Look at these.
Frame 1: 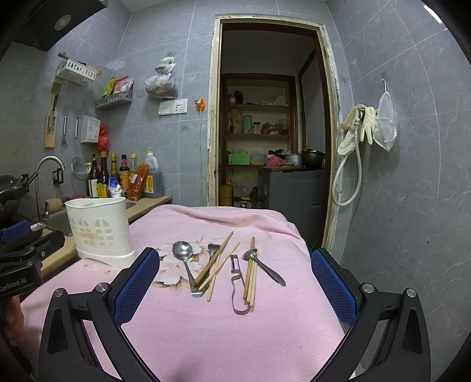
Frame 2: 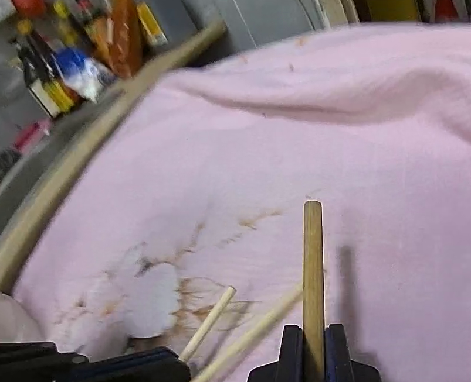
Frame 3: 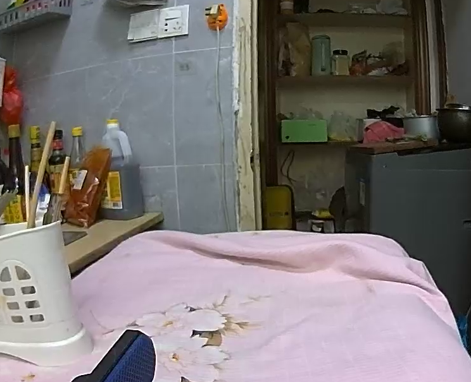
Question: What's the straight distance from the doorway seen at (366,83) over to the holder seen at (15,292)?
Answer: The doorway seen at (366,83) and the holder seen at (15,292) are 217.5 centimetres apart.

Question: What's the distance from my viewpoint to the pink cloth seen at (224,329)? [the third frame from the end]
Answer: The pink cloth seen at (224,329) is at a depth of 17.6 centimetres.

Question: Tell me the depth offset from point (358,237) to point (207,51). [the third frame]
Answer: Along the optical axis, point (207,51) is offset behind point (358,237) by 35.1 centimetres.

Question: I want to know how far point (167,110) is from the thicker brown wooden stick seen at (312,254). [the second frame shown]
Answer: Measured in 3D, the distance from point (167,110) to the thicker brown wooden stick seen at (312,254) is 30.4 centimetres.

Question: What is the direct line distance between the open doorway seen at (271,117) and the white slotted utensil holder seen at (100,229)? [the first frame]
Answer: The open doorway seen at (271,117) and the white slotted utensil holder seen at (100,229) are 227.1 centimetres apart.

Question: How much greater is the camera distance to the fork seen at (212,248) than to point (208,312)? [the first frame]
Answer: The additional distance from the camera to the fork seen at (212,248), beyond point (208,312), is 18.5 centimetres.

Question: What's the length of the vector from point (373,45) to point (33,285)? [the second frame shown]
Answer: A string stretched from point (373,45) to point (33,285) would measure 37.5 centimetres.

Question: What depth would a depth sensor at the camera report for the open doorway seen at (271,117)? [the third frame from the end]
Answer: Measured from the camera, the open doorway seen at (271,117) is 213.4 centimetres away.

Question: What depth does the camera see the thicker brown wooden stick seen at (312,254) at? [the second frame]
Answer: The camera sees the thicker brown wooden stick seen at (312,254) at a depth of 13.3 centimetres.

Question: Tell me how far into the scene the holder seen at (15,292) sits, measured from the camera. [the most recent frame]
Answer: The holder seen at (15,292) sits 31.1 centimetres from the camera.

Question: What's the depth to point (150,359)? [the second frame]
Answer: Along the camera's viewing axis, point (150,359) is 14.9 centimetres out.

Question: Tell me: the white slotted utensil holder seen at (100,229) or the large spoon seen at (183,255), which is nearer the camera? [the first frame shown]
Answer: Between the white slotted utensil holder seen at (100,229) and the large spoon seen at (183,255), the one closer to the camera is the white slotted utensil holder.

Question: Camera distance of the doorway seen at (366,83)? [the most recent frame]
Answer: The estimated depth of the doorway seen at (366,83) from the camera is 212.6 centimetres.

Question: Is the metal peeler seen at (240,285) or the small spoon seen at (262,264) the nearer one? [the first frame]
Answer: In the depth comparison of the metal peeler seen at (240,285) and the small spoon seen at (262,264), the closer one is the metal peeler.

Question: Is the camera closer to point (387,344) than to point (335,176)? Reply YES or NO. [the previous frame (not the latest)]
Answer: YES

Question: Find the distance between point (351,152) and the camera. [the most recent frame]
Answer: Measured from the camera, point (351,152) is 158.9 centimetres away.

